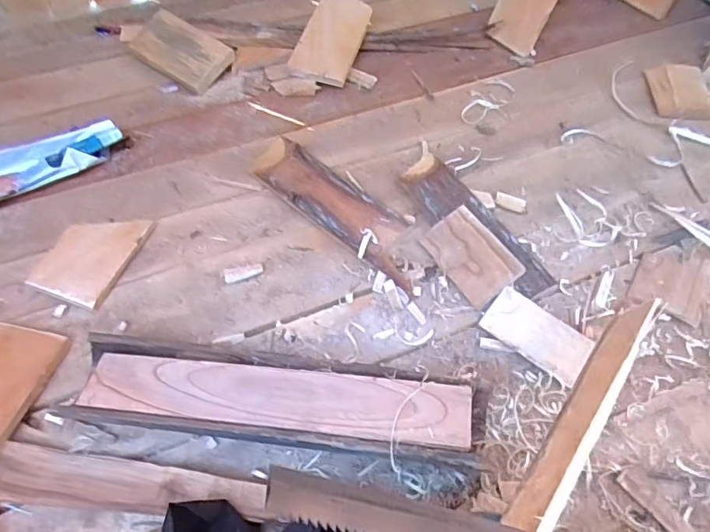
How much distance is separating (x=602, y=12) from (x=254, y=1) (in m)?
0.68

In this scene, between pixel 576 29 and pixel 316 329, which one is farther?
pixel 576 29

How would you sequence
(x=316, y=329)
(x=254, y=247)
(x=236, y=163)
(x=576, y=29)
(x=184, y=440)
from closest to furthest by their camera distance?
(x=184, y=440) → (x=316, y=329) → (x=254, y=247) → (x=236, y=163) → (x=576, y=29)

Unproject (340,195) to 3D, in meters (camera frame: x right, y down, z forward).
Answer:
(-0.020, -0.095, 0.748)

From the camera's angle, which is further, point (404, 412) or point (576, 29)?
point (576, 29)

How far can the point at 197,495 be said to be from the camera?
1.729ft

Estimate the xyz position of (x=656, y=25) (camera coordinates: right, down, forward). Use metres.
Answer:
(0.570, -0.456, 1.038)

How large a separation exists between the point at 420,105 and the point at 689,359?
52.7 centimetres

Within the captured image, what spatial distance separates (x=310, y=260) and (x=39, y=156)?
404 millimetres

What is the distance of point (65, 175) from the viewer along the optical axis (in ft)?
2.47

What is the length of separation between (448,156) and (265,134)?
28.0cm

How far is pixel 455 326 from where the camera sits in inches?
25.84

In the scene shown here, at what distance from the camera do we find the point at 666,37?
1.01 meters

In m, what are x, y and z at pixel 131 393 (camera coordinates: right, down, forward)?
(-0.226, 0.129, 0.557)

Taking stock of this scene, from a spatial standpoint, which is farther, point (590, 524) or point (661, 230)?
point (661, 230)

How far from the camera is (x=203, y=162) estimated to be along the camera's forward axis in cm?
80.2

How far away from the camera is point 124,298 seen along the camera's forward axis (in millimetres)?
671

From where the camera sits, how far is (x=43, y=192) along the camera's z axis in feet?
2.48

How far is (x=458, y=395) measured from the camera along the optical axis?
0.53 m

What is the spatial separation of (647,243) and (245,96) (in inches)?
25.33

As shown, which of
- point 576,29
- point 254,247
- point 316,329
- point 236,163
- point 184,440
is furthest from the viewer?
point 576,29

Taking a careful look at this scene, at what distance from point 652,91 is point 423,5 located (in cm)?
45.9

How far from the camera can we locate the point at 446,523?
12.29 inches
